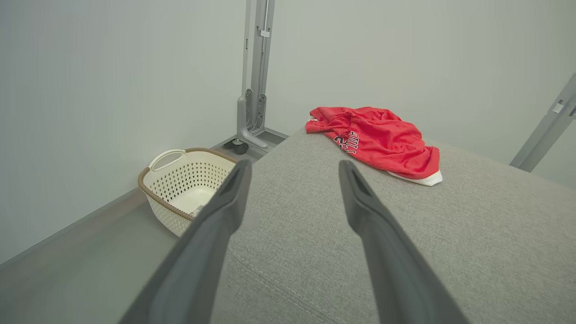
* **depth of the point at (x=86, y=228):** 0.511 m
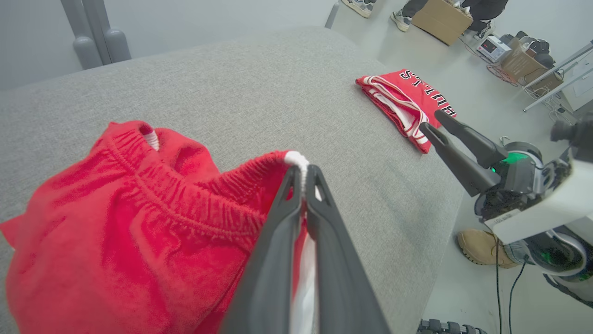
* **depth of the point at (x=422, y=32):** 2.251 m
